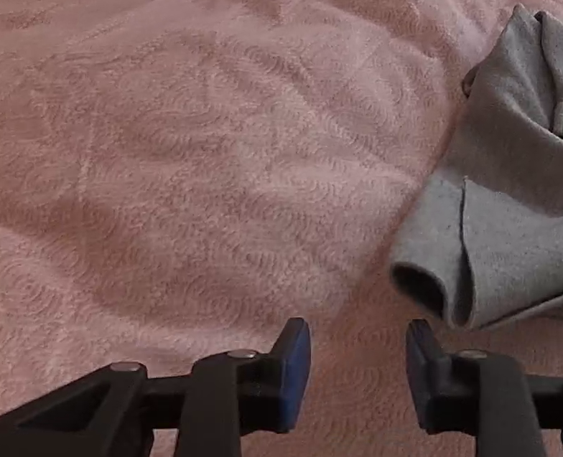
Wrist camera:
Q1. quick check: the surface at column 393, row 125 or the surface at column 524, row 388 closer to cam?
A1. the surface at column 524, row 388

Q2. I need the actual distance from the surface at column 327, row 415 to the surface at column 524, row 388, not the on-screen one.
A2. about 14.8cm

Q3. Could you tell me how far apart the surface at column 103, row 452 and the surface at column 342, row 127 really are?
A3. about 25.8cm

